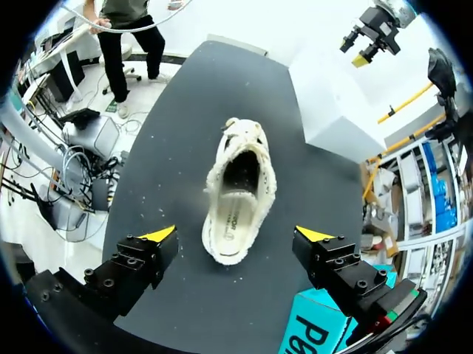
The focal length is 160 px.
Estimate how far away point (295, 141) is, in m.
0.384
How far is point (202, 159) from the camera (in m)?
0.294
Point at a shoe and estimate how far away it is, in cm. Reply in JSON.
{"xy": [163, 79], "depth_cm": 115.7}
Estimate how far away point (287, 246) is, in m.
0.291
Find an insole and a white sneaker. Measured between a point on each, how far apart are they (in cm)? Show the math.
Insole: pixel (235, 210), depth ≈ 25.7 cm
White sneaker: pixel (242, 187), depth ≈ 22.5 cm
Offset across the image ≈ 4.2 cm
Depth offset = 25.7 − 22.5 = 3.2 cm
Distance = √(offset across the image² + depth offset²) = √(4.2² + 3.2²) = 5.3 cm
